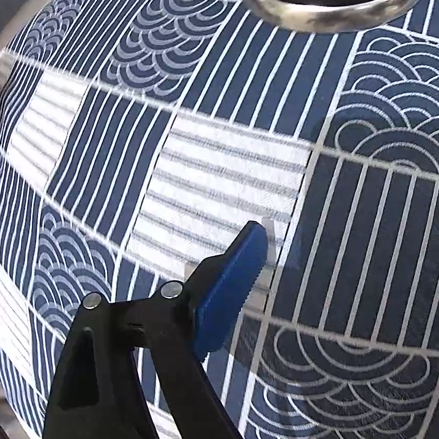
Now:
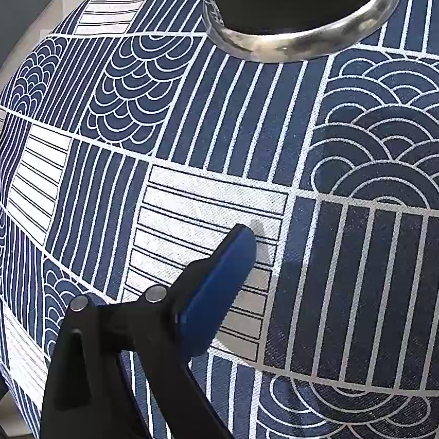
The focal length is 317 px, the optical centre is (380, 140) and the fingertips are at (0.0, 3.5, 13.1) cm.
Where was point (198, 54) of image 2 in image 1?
[232, 17]
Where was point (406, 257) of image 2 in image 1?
[418, 217]
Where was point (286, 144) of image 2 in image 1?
[314, 105]
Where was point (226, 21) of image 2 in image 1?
out of view
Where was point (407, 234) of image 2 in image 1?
[420, 196]
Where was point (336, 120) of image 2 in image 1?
[361, 89]
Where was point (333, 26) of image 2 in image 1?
[361, 7]
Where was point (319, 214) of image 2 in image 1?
[340, 171]
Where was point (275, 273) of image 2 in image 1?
[293, 223]
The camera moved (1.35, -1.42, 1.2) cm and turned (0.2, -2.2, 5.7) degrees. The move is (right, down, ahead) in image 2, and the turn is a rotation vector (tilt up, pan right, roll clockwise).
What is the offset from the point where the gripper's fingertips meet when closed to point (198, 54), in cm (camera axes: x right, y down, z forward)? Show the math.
Same point in image 1: (232, 17)
Lens distortion: too large to triangulate
Depth by eye ≈ 14.4 cm
Right of the camera ≈ -9.7 cm
Down from the camera ≈ -4.5 cm
From the fingertips = (right, down, depth) - fingertips = (-9.7, -4.5, 14.4) - (0.0, 3.5, 13.1) = (-9.7, -8.0, 1.3) cm
Between the fingers? no
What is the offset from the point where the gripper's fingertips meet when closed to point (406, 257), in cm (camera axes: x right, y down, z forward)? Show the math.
Same point in image 1: (418, 217)
Lens distortion: too large to triangulate
Depth by eye ≈ 11.4 cm
Right of the camera ≈ 1.0 cm
Down from the camera ≈ 4.4 cm
From the fingertips = (right, down, depth) - fingertips = (1.0, 4.4, 11.4) - (0.0, 3.5, 13.1) = (1.0, 0.9, -1.7) cm
Between the fingers? yes
